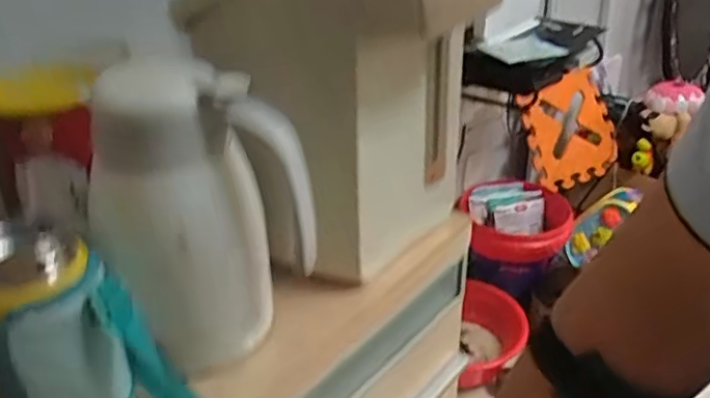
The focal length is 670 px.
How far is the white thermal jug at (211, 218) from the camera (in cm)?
52.7
